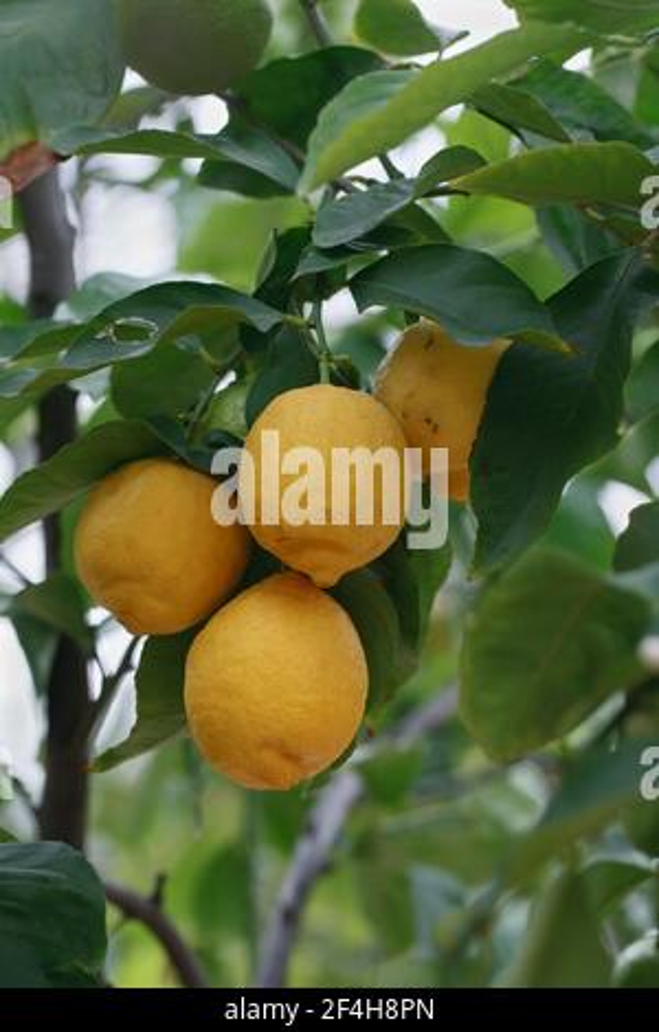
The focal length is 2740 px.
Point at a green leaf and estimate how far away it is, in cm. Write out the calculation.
Pixel: (416, 99)
Edges: (308, 154), (572, 29)
Apparent size = √((572 - 308)² + (154 - 29)²) = 292 px
True size ≈ 9.5 cm
Depth = focal length × true size / apparent size = 2740 × 9.5 / 292 = 89.1 cm
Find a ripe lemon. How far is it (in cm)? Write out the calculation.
Pixel: (275, 683)
Edges: (251, 787), (302, 578)
Apparent size = √((302 - 251)² + (787 - 578)²) = 215 px
True size ≈ 7.4 cm
Depth = focal length × true size / apparent size = 2740 × 7.4 / 215 = 94.3 cm
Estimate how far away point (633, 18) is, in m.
1.018
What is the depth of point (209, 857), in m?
1.736
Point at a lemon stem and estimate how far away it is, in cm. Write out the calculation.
Pixel: (321, 343)
Edges: (317, 299), (326, 383)
Apparent size = √((326 - 317)² + (383 - 299)²) = 84 px
True size ≈ 3.0 cm
Depth = focal length × true size / apparent size = 2740 × 3.0 / 84 = 97.9 cm
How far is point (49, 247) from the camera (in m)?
1.381
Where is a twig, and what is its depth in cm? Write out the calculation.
Pixel: (330, 837)
Edges: (258, 982), (447, 690)
Apparent size = √((447 - 258)² + (982 - 690)²) = 348 px
True size ≈ 20.3 cm
Depth = focal length × true size / apparent size = 2740 × 20.3 / 348 = 159.8 cm
